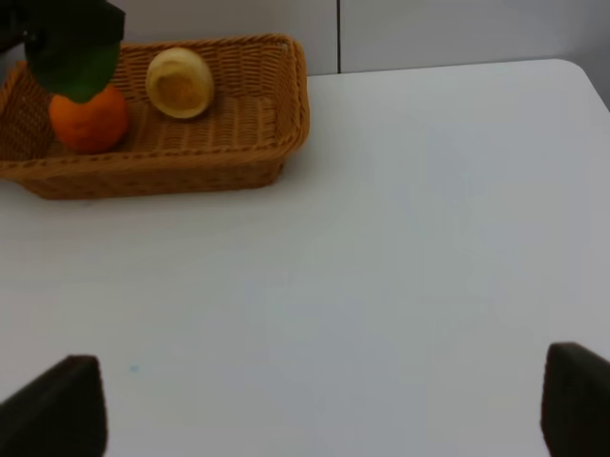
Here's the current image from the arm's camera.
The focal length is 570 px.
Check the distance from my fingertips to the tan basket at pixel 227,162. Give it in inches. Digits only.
14.8

